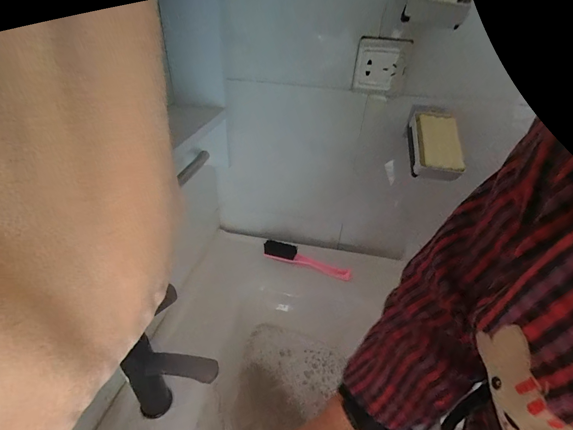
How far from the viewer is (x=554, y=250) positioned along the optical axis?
0.590 ft

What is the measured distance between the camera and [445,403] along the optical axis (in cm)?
33.5

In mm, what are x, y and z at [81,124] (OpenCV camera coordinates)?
(-113, -50, 167)

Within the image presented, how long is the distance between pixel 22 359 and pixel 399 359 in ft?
1.13

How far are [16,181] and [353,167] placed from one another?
565 millimetres

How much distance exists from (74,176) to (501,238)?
1.074 ft

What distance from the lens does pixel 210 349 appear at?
0.59 m

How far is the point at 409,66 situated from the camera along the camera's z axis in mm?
514

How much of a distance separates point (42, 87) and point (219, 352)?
0.56 m

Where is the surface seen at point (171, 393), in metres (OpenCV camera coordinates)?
(-0.171, 0.266, 0.452)

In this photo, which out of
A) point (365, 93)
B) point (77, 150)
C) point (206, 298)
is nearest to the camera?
point (77, 150)

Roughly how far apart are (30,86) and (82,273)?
104 millimetres

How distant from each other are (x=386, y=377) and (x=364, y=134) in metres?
0.42

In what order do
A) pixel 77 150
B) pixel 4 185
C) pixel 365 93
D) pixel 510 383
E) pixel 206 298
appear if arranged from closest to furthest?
pixel 4 185 → pixel 77 150 → pixel 510 383 → pixel 365 93 → pixel 206 298

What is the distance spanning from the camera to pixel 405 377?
34.7cm

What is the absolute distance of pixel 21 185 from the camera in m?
0.14

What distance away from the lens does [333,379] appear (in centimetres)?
57.5

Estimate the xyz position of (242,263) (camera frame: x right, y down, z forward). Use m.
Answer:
(-0.101, 0.112, 0.696)

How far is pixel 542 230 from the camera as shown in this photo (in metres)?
0.21

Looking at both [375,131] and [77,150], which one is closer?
[77,150]

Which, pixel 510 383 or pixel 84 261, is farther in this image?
pixel 510 383

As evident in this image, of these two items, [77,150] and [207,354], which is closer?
[77,150]

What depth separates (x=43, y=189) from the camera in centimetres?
15.5
